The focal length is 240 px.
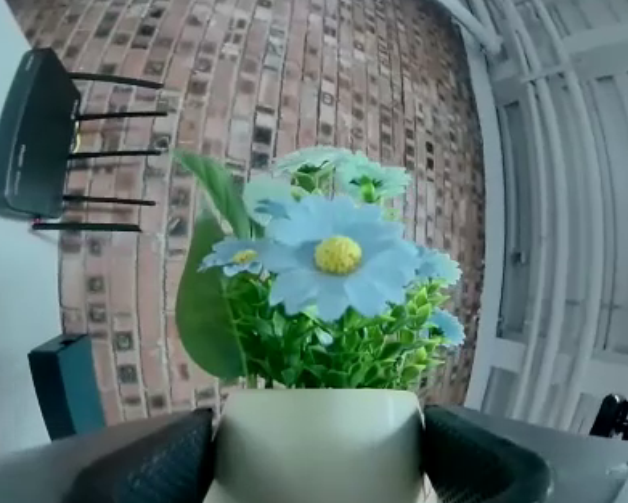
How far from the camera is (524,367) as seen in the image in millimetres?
964

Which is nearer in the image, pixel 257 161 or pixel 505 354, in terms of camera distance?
pixel 257 161

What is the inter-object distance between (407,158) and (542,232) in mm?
887

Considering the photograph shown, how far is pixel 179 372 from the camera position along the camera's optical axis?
0.484m

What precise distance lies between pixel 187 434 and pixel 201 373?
0.562m

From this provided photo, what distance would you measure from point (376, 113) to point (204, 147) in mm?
581

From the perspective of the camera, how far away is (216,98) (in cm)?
55.8

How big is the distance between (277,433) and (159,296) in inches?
21.40

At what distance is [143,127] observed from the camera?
48.1 centimetres

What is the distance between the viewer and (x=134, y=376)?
0.435 metres

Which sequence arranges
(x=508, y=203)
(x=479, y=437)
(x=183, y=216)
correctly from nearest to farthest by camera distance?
1. (x=479, y=437)
2. (x=183, y=216)
3. (x=508, y=203)

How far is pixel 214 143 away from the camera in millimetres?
555

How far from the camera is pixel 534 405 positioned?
0.860m

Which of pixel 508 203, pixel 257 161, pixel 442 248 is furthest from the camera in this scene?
pixel 508 203

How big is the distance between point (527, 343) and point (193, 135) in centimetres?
170.3

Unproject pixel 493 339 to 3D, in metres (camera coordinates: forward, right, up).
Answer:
(1.176, 1.081, -0.494)

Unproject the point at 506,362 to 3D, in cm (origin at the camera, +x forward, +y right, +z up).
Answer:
(109.9, 114.9, -61.7)

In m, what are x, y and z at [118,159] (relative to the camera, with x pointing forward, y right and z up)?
(0.454, -0.429, 0.218)

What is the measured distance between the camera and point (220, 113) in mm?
563

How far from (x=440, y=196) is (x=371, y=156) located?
380 mm

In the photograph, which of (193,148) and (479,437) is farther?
(193,148)

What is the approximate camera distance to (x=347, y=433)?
0.175 ft

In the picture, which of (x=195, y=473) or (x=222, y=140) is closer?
(x=195, y=473)
